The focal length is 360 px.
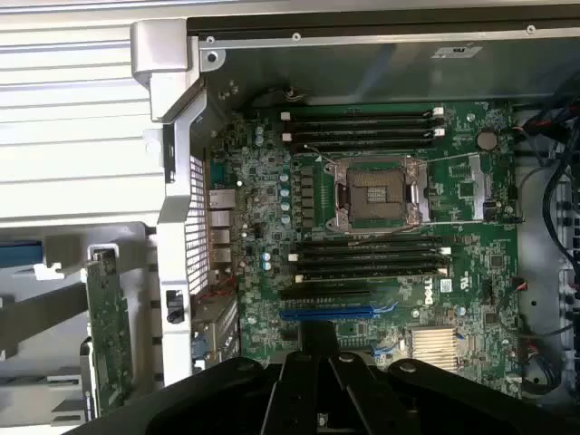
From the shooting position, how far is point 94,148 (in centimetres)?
37.8

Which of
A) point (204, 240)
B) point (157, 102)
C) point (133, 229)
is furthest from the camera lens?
point (133, 229)

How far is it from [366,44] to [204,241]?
0.643 ft

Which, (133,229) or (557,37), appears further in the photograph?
(133,229)

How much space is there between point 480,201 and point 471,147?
0.257 ft

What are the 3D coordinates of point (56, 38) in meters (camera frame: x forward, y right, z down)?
(0.376, -0.248, -0.195)

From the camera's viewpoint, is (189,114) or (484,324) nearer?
(189,114)

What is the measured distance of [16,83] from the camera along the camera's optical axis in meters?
0.378

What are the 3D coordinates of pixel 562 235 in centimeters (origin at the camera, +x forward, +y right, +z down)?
(36.8, 28.5, 1.4)

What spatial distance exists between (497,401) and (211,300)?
24.2 cm

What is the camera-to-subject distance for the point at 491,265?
356mm

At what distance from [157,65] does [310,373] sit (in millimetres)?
191

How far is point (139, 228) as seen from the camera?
0.374 m

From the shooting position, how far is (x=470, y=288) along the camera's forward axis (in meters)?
0.356

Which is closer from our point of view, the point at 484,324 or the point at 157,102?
the point at 157,102

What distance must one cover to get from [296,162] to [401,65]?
0.130 m

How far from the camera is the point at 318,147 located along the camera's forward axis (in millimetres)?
354

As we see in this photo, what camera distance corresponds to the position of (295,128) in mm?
348

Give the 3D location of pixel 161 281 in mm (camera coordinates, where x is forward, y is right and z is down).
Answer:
(207, -74, 35)

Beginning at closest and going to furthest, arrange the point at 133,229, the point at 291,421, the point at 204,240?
1. the point at 291,421
2. the point at 204,240
3. the point at 133,229

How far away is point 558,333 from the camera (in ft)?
1.202

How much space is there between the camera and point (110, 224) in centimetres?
37.4

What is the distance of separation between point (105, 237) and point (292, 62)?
10.35 inches
